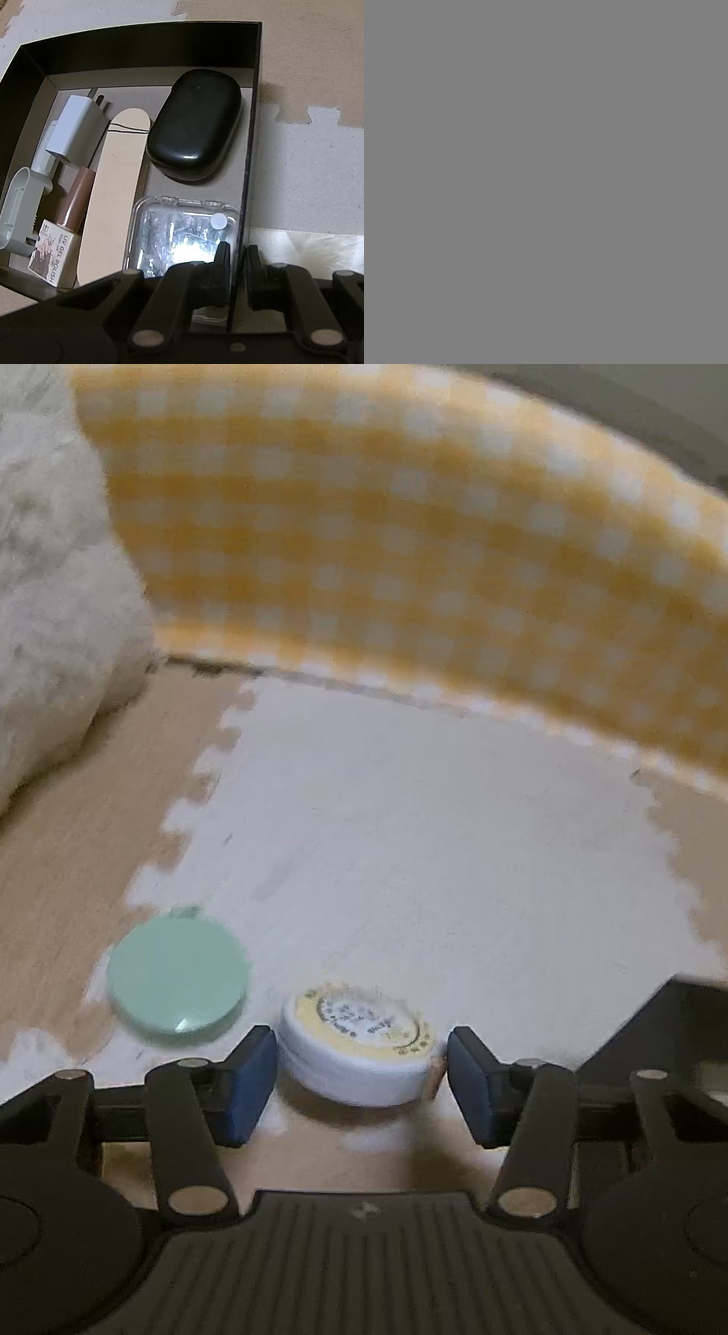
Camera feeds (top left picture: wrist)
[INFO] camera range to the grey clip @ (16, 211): 20.0cm.
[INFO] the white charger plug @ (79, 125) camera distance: 20.7cm.
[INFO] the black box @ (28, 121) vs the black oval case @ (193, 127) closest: The black oval case.
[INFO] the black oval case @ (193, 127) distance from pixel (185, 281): 12.4cm.
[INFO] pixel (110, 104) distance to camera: 24.7cm.
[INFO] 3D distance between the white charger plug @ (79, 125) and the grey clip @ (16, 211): 7.8cm.
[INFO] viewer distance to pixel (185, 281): 7.9cm.
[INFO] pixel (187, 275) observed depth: 8.4cm.
